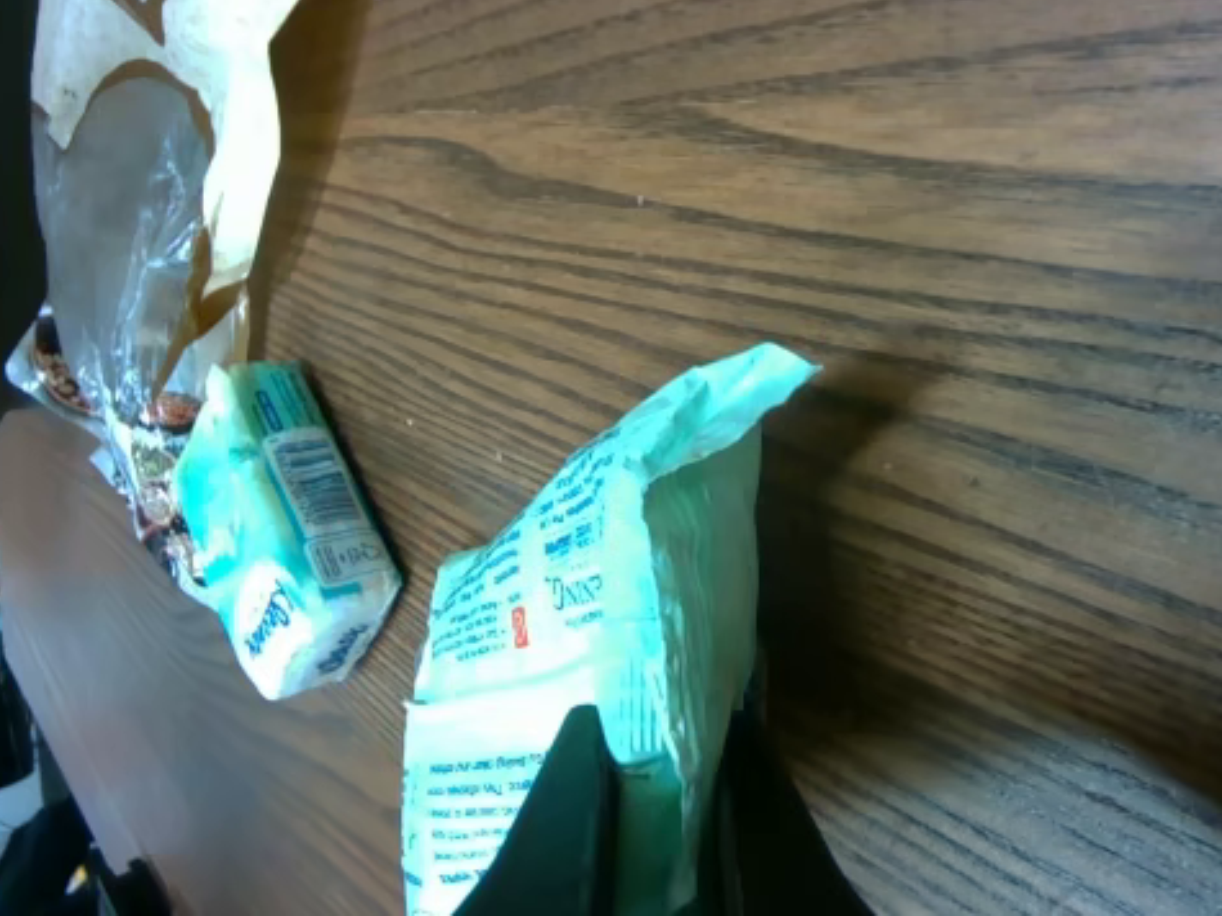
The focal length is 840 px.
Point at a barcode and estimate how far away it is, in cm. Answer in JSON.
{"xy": [304, 456], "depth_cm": 20.8}
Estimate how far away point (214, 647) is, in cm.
31.8
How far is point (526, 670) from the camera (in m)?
0.10
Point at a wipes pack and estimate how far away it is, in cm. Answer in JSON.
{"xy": [294, 559], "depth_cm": 19.2}
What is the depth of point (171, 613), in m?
0.35
